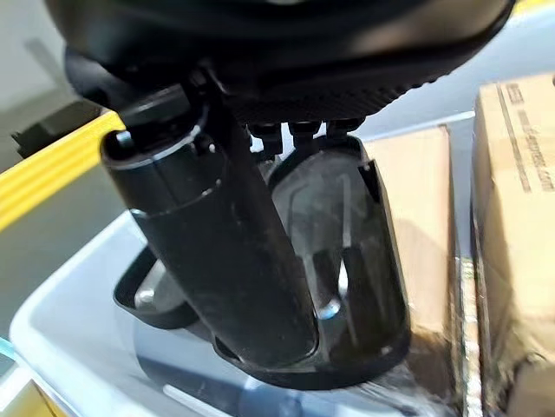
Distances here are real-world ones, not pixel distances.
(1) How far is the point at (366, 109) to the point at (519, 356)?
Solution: ~0.125 m
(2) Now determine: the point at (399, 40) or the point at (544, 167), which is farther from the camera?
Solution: the point at (544, 167)
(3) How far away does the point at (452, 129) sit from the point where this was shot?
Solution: ~0.295 m
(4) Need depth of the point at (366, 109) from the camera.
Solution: ~0.065 m
